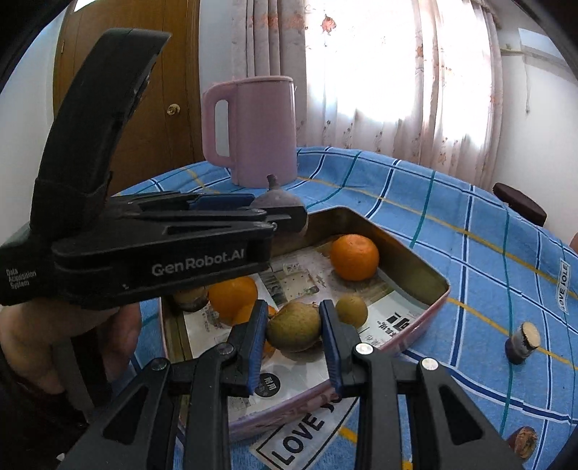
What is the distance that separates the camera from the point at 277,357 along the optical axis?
0.479ft

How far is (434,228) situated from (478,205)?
0.103m

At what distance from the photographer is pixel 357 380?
0.065 metres

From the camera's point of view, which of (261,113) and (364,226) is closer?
(364,226)

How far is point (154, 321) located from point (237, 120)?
1.134 feet

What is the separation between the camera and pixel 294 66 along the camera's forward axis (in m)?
0.744

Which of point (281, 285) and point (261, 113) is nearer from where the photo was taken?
point (281, 285)

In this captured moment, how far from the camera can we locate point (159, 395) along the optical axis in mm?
49

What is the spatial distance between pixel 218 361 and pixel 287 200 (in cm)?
11.1

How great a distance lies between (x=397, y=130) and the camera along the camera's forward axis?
3.593 ft

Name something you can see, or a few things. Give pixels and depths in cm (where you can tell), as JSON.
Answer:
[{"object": "tin", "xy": [418, 278], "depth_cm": 16.8}, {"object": "greenish-brown fruit", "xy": [294, 325], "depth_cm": 10.1}, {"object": "small jar", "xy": [522, 341]}]

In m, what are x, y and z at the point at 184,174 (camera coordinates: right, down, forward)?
(-0.231, -0.161, 0.420)

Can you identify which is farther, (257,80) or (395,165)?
(395,165)

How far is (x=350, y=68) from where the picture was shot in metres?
0.798

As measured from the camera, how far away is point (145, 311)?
0.171 meters

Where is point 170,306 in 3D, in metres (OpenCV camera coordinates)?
(-0.102, 0.048, 0.162)

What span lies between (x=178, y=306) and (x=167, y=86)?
104.5 cm

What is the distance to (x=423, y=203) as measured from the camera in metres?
0.313
